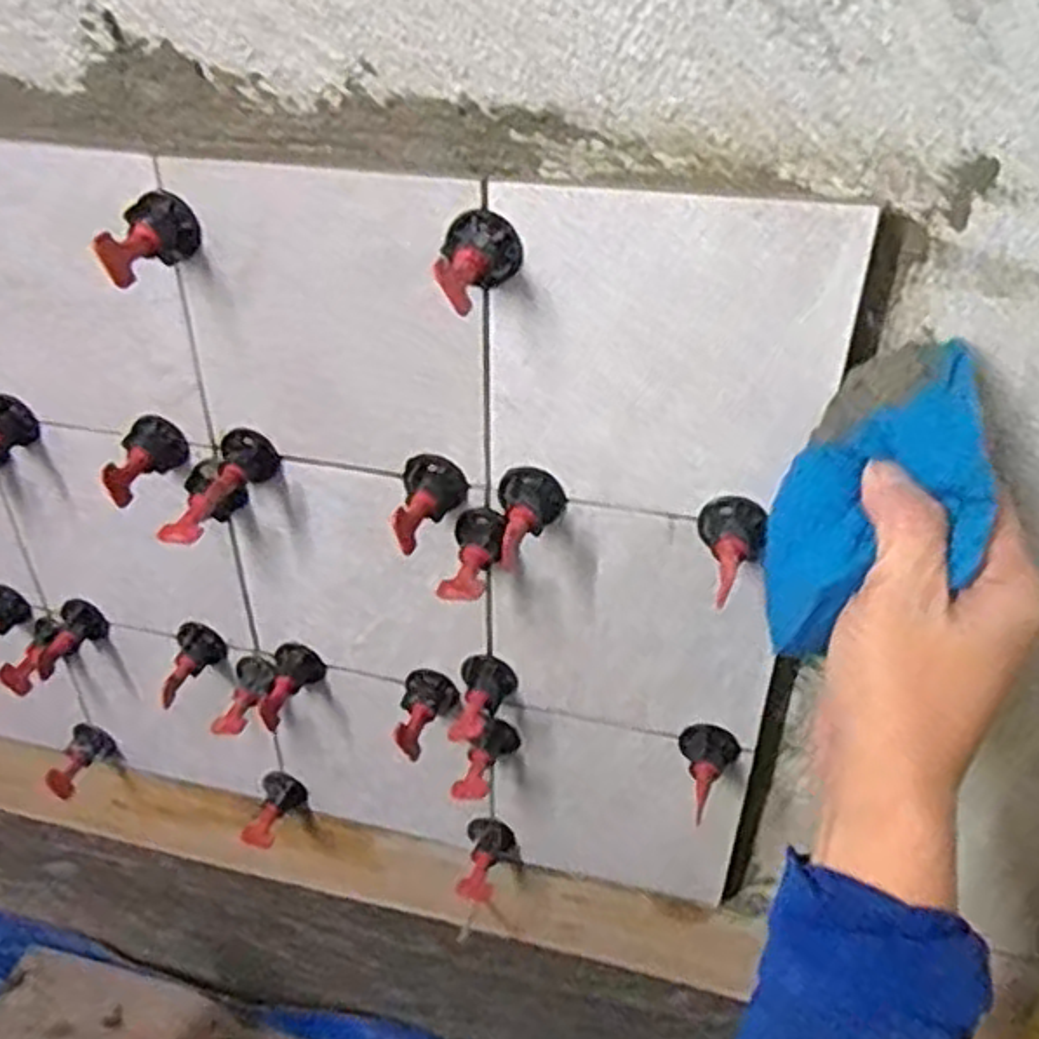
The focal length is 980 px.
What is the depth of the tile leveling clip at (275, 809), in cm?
66.9
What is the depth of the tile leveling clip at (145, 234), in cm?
42.3
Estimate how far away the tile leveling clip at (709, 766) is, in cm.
52.2
